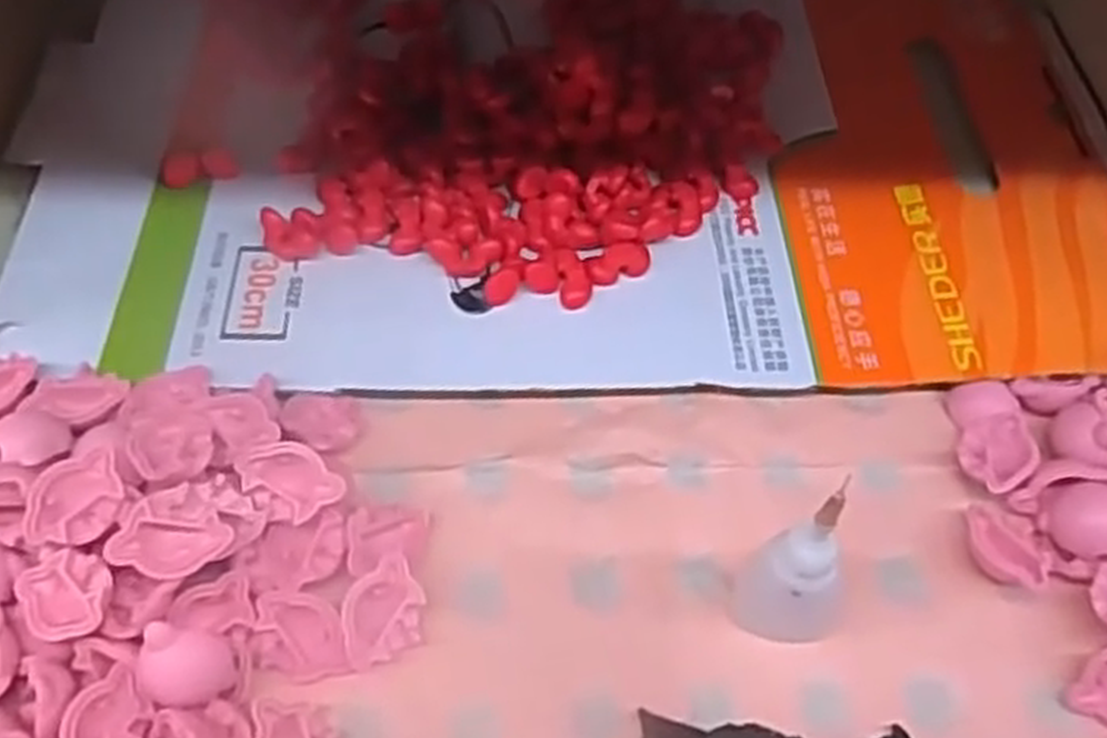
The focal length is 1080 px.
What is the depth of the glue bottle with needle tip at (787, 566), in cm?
35.2
